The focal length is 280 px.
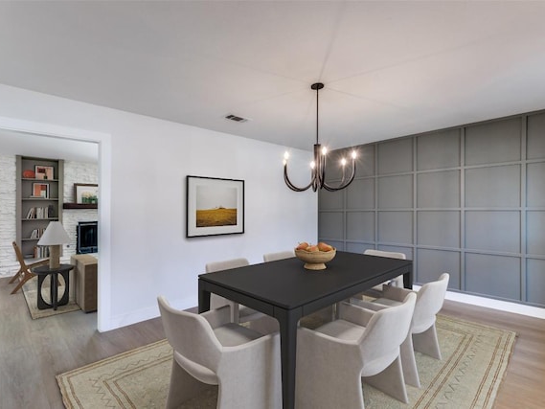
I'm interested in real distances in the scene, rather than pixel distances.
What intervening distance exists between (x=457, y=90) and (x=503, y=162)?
5.46 feet

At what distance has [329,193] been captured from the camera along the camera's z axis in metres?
5.58

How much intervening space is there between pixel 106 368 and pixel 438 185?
4.57 m

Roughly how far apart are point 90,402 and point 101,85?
248 centimetres

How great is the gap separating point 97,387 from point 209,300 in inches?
39.2

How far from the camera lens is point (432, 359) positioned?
8.12 ft

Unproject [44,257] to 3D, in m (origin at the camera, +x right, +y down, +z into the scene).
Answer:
(-4.91, 1.13, 5.85)

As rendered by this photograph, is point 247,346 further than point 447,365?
No

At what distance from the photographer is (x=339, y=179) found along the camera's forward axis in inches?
214

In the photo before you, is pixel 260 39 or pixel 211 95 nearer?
pixel 260 39

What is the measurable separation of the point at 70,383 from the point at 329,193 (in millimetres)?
4673

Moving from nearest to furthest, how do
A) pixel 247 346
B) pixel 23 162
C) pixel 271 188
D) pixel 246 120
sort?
pixel 247 346 < pixel 246 120 < pixel 271 188 < pixel 23 162

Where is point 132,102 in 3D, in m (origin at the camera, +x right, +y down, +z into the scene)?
(-1.44, -1.05, 2.82)

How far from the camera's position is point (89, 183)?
21.2 ft

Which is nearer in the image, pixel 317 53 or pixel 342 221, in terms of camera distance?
pixel 317 53

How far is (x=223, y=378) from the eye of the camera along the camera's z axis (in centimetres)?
143

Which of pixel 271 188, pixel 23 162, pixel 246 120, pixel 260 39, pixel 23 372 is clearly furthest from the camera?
pixel 23 162

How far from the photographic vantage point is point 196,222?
373 cm

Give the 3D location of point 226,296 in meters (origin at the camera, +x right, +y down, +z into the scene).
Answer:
(-0.32, 0.63, 1.93)

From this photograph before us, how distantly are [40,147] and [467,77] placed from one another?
621 centimetres

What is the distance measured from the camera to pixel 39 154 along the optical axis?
5473 millimetres

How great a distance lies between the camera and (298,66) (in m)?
2.15

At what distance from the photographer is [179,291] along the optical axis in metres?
3.61
